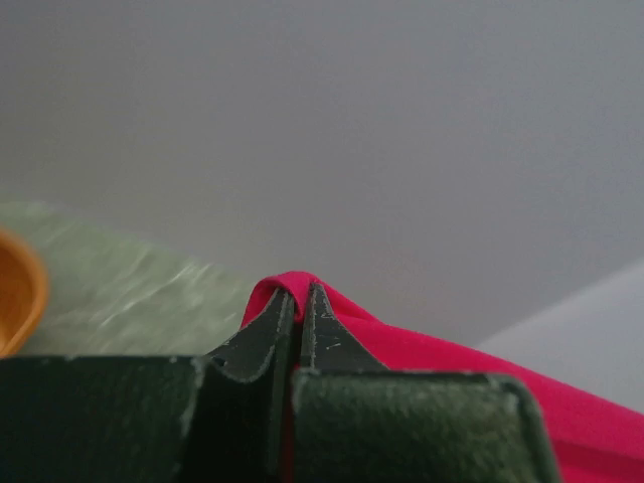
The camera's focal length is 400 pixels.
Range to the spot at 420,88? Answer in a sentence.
Seen from the camera, the spot at 420,88 lies at a depth of 47.3 cm.

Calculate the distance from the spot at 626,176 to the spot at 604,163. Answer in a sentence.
The 3D distance between the spot at 626,176 and the spot at 604,163 comes to 5.5 cm.

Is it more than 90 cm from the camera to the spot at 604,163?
no

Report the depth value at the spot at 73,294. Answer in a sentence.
The spot at 73,294 sits 53.2 cm from the camera.

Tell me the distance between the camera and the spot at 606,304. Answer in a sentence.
The camera is separated from the spot at 606,304 by 77.3 cm.

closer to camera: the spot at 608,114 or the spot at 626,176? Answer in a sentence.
Of the spot at 608,114 and the spot at 626,176, the shallower in depth is the spot at 608,114.

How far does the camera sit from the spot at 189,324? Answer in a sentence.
The spot at 189,324 appears at a camera distance of 60.7 cm.

